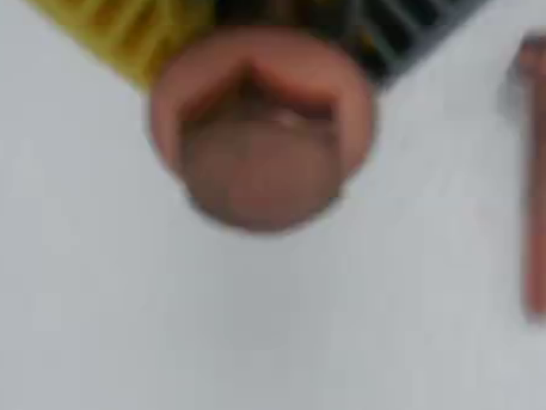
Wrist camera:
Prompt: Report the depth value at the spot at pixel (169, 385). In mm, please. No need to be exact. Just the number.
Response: 268

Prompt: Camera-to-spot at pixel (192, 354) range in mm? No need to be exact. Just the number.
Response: 275

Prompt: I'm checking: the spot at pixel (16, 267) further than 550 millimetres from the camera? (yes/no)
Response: No.

